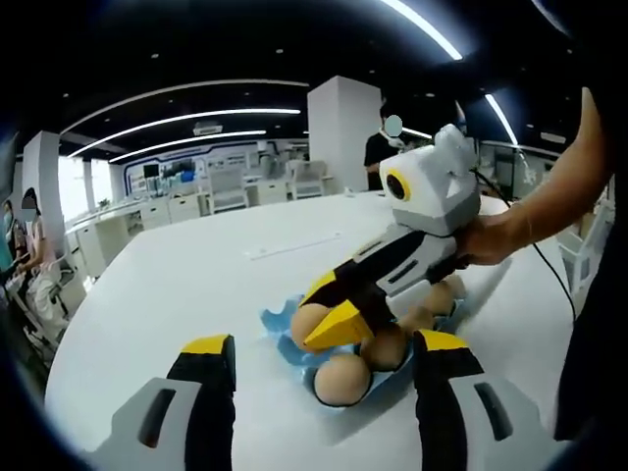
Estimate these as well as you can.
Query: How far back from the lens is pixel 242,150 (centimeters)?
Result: Approximately 617.2 cm
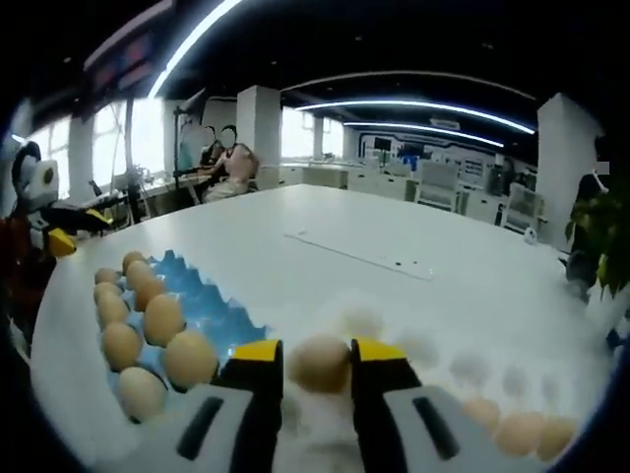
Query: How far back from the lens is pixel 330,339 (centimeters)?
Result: Approximately 11.9 cm
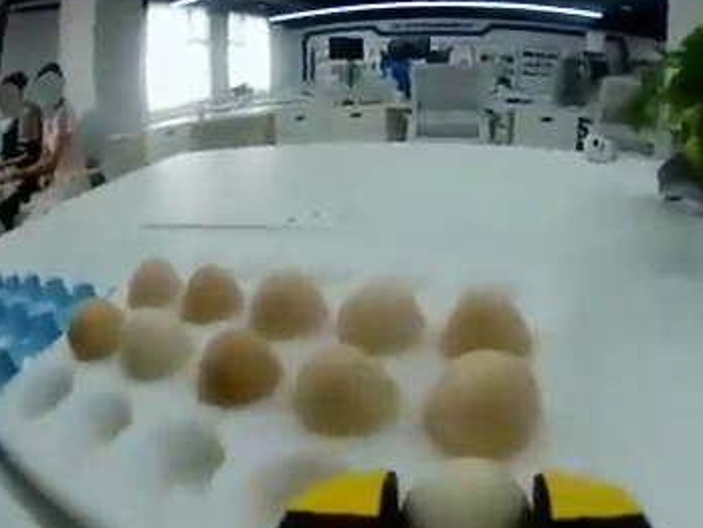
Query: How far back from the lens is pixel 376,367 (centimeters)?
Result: Approximately 15.6 cm
